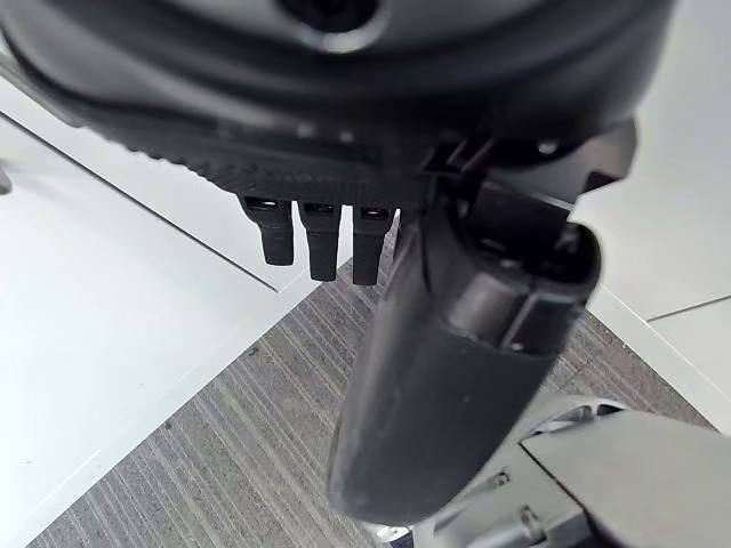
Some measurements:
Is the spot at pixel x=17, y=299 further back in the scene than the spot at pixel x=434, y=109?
Yes.
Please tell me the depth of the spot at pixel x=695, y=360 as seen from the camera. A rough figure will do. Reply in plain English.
It's roughly 58 cm from the lens.
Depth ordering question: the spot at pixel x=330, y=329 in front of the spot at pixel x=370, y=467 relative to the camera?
No.
